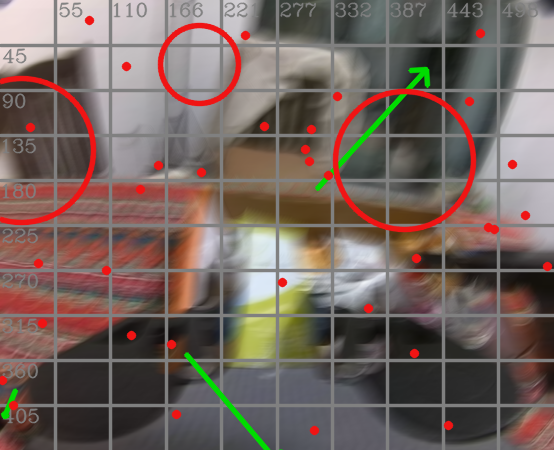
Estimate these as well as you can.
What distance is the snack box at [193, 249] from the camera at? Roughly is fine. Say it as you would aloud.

Nineteen centimetres.

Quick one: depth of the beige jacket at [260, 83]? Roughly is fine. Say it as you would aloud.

Eighty-two centimetres.

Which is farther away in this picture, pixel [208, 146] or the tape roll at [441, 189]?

The tape roll at [441, 189].

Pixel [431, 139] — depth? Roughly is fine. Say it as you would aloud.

One hundred ninety centimetres.

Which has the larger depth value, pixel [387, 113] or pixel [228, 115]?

Pixel [387, 113].

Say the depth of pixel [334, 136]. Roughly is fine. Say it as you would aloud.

Ninety-seven centimetres.

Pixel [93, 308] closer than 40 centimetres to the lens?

Yes.

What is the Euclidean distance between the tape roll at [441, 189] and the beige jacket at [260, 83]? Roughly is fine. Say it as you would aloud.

One hundred seventy centimetres.

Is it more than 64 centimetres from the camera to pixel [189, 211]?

No.

